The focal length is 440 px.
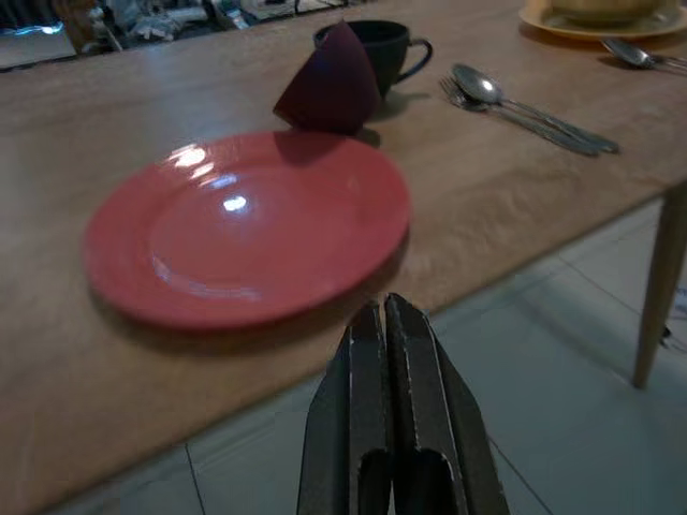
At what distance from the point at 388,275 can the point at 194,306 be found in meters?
0.105

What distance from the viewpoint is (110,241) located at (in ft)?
0.883

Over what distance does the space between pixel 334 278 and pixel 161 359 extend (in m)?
0.095

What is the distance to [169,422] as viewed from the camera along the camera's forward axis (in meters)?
0.191

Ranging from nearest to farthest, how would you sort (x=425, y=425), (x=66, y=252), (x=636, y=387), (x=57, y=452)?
(x=425, y=425) < (x=57, y=452) < (x=66, y=252) < (x=636, y=387)

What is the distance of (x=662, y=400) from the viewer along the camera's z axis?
2.966 ft

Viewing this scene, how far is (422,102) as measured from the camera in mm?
433

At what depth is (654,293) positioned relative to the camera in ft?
2.510

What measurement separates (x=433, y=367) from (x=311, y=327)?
0.498ft

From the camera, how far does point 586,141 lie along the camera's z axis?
1.147ft

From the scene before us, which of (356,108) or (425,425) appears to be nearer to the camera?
(425,425)

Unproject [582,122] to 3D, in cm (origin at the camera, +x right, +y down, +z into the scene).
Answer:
(20.2, -11.3, 37.7)

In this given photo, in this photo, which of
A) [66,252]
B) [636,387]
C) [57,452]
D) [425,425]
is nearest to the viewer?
[425,425]

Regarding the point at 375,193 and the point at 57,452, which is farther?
the point at 375,193

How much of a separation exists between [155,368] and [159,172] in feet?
0.564

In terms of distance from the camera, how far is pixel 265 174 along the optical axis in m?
0.335

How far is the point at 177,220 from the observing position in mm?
287

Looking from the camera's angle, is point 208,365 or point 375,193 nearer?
point 208,365

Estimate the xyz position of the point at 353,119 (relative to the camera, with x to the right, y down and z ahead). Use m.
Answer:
(0.006, -0.110, 0.359)

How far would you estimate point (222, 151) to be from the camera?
0.350 metres

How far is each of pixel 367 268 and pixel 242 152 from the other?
171 millimetres

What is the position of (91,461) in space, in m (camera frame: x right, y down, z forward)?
(-0.104, 0.085, 0.180)

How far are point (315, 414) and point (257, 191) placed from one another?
261mm
